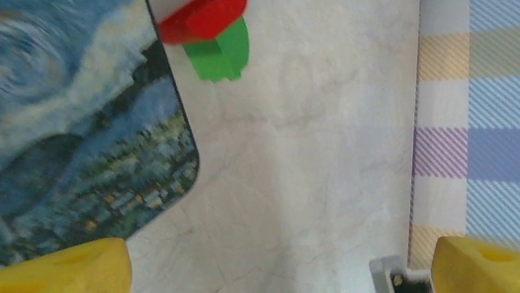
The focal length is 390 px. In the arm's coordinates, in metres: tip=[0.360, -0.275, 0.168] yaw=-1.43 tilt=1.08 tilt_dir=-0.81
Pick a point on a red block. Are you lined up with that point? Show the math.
Red block: pixel (205, 17)
Where the gripper would land if it went straight down: (107, 225)
Error right in the image ≈ 0.084 m
Error up in the image ≈ 0.102 m
Image right, in the arm's axes = (cos(yaw), sin(yaw)) = (cos(-1.43), sin(-1.43)) = (0.140, -0.990)
Image up, in the arm's axes = (-sin(yaw), cos(yaw)) = (0.990, 0.140)
Move = error right × image right + error up × image up = 0.084 × (0.140, -0.990) + 0.102 × (0.990, 0.140) = (0.113, -0.069) m
Target = tip + move = (0.360, -0.275) + (0.113, -0.069) = (0.473, -0.344) m
Length of the move = √(0.113² + (-0.069)²) = 0.132 m
Lined up (within 0.02 m)? 0.132 ≥ 0.02, so no
